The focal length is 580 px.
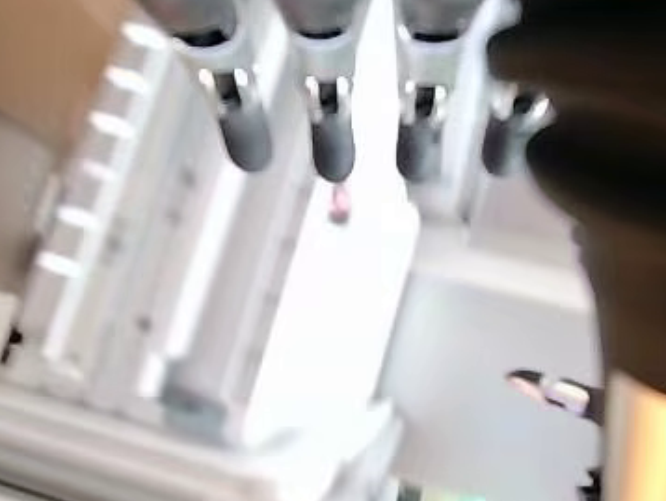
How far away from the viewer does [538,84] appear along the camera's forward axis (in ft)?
0.222

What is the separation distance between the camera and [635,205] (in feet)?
0.207

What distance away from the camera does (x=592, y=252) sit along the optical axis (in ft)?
0.246

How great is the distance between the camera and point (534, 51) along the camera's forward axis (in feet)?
0.214

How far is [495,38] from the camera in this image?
7.0 centimetres

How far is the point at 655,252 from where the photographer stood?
6.5cm

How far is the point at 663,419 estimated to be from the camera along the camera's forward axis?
0.119 meters

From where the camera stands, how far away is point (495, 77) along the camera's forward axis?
75mm

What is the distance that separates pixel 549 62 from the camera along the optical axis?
64 millimetres
